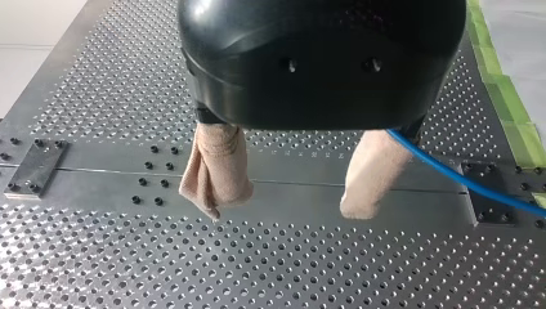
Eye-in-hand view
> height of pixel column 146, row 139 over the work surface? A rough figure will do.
It's 0 in up.
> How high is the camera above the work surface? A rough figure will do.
It's 17 in up.
